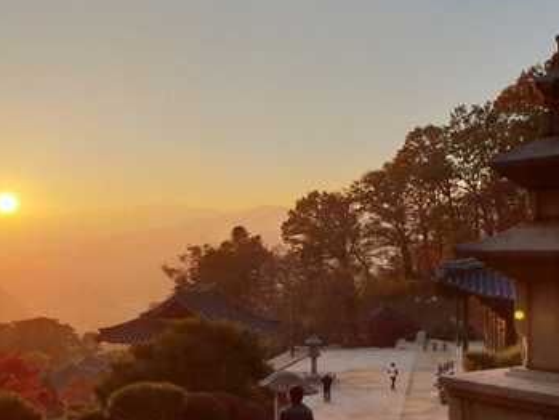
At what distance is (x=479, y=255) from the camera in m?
8.78

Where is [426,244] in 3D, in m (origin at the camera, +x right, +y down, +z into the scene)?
(12.78, 3.06, 57.63)

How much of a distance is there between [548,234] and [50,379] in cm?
5023

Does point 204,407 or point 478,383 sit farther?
point 204,407

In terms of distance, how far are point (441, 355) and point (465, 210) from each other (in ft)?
52.4

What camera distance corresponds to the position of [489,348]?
105ft

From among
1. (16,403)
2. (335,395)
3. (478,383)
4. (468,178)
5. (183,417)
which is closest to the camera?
(478,383)

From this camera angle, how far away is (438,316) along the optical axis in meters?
54.3

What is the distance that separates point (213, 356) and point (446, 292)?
28.4 ft

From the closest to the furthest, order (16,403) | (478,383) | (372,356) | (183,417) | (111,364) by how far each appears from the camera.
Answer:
(478,383) → (16,403) → (183,417) → (111,364) → (372,356)

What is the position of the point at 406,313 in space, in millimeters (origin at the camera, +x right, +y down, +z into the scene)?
(10584, 8685, 55042)

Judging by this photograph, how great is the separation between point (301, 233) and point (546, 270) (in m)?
51.7

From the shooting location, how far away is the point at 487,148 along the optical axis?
49471mm

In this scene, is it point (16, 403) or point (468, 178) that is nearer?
point (16, 403)

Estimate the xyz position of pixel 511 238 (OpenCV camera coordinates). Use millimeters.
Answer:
(3056, 380, 8755)

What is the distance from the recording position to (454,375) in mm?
8911

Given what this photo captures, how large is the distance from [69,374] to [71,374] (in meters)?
0.17

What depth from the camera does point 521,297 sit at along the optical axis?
878 centimetres

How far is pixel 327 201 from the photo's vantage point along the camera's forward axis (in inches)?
2355

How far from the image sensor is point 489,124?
51.1 metres

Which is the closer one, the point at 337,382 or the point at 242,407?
the point at 242,407

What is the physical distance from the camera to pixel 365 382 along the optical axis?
33264 mm

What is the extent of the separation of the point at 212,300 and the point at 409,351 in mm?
16006
